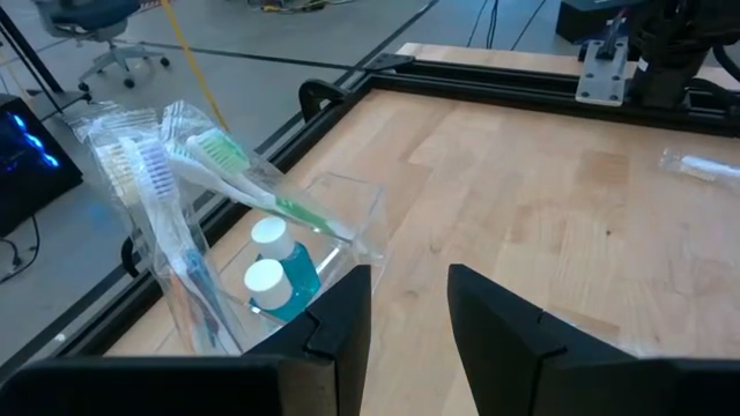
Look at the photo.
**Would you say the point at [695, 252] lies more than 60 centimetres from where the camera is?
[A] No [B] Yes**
A

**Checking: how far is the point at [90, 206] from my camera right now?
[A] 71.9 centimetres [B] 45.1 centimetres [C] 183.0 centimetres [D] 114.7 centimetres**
C

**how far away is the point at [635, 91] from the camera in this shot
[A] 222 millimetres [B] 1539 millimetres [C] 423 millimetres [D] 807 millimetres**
C

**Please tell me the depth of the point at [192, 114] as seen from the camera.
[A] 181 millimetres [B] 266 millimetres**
A

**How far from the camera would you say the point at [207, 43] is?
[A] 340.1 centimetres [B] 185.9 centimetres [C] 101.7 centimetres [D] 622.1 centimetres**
A

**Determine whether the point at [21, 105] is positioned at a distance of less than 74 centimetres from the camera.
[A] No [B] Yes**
A

